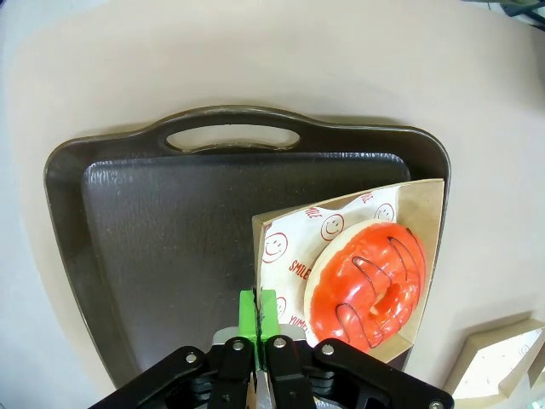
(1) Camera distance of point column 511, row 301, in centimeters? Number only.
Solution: 25.9
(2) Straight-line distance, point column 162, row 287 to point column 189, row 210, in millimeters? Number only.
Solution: 76
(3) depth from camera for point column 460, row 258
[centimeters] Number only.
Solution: 23.9
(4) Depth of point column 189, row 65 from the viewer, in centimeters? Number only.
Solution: 19.2
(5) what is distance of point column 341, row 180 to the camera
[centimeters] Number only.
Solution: 21.5
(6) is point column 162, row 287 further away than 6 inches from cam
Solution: yes
